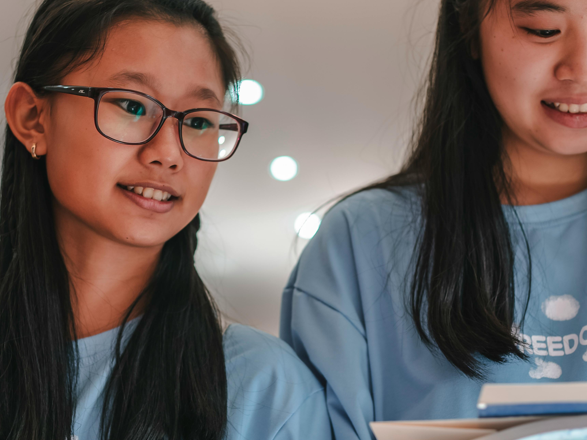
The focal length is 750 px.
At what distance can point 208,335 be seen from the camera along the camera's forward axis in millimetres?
1220

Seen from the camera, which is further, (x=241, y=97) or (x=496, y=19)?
(x=241, y=97)

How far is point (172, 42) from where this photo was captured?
1.21 meters

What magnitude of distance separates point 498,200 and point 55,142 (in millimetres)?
746

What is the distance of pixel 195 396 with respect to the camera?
113 cm

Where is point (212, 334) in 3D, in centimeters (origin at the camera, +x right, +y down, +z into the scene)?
(-13, 19, 123)

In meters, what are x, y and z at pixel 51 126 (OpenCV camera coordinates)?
(-0.40, -0.15, 1.21)

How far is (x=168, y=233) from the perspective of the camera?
119 centimetres

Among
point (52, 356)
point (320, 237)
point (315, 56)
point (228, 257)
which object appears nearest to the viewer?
point (52, 356)

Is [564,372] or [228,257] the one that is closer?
[564,372]

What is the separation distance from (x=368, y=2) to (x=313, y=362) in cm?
122

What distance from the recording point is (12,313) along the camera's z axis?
117cm

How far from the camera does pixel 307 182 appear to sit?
2.51 m

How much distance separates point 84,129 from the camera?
1.15m

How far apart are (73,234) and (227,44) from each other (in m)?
0.43

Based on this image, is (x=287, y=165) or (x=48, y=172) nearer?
(x=48, y=172)

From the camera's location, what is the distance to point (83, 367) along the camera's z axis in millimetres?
1167

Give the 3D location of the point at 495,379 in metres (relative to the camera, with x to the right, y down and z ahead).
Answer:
(0.31, 0.25, 1.19)

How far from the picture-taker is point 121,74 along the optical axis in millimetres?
1163

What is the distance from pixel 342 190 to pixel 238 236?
1.30ft

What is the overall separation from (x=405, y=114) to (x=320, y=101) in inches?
10.5

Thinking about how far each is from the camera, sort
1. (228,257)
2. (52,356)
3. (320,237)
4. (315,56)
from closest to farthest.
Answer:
(52,356) → (320,237) → (315,56) → (228,257)

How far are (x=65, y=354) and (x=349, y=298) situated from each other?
480mm
